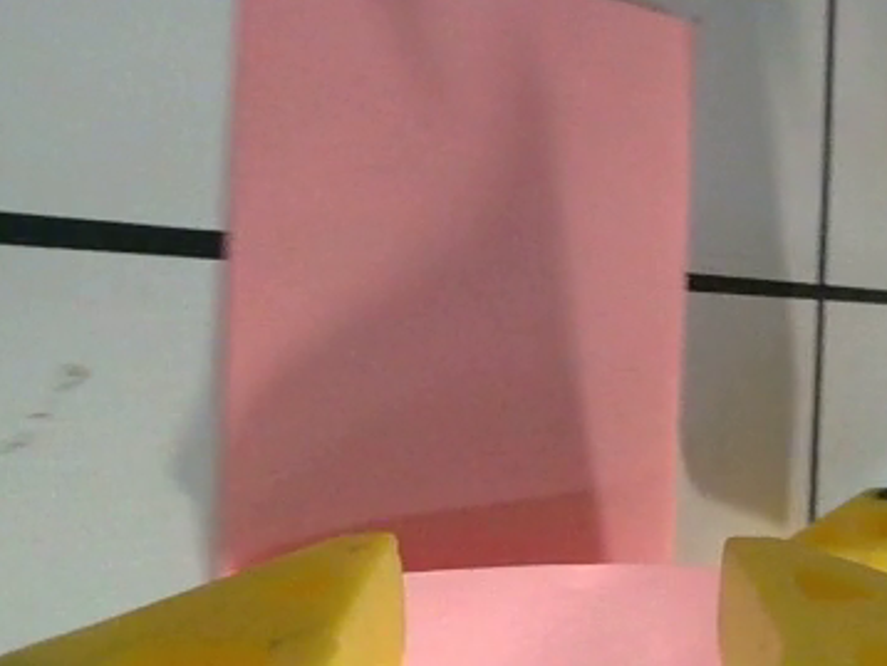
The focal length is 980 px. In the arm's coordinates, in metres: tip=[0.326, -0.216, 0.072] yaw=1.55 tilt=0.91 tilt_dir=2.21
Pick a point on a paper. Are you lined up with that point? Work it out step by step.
Paper: at (462, 271)
Spot straight below the gripper: (234, 482)
Offset right in the picture ~ 0.040 m
Offset up in the picture ~ 0.030 m
Picture right, in the arm's axes = (cos(yaw), sin(yaw)) = (cos(1.55), sin(1.55)) = (0.021, 1.000)
Picture up, in the arm's axes = (-sin(yaw), cos(yaw)) = (-1.000, 0.021)
Move = offset right * picture right + offset up * picture up = 0.040 * (0.021, 1.000) + 0.030 * (-1.000, 0.021) = (-0.029, 0.041) m
Goal = tip + move = (0.326, -0.216) + (-0.029, 0.041) = (0.297, -0.175) m
Distance to move = sqrt((-0.029)**2 + 0.041**2) = 0.050 m
Lined up (within 0.02 m)? 0.050 >= 0.02, so no
